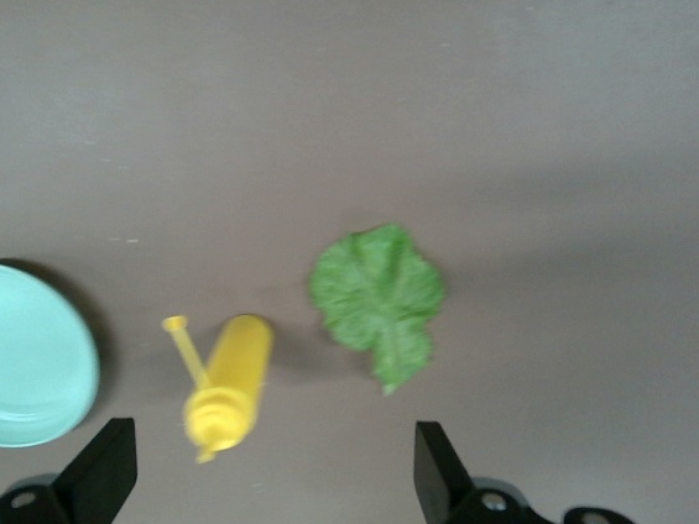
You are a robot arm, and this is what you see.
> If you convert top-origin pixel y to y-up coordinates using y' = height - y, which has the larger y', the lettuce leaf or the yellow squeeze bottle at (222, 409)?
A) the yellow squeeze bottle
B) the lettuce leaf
B) the lettuce leaf
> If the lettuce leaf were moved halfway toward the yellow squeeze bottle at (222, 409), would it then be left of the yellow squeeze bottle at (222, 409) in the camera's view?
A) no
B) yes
A) no
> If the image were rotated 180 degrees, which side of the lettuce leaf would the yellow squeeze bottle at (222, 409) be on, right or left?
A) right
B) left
A) right
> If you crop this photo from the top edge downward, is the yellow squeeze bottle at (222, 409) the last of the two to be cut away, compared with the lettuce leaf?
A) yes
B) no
A) yes
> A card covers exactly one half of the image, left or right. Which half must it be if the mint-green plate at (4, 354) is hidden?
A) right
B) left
B) left
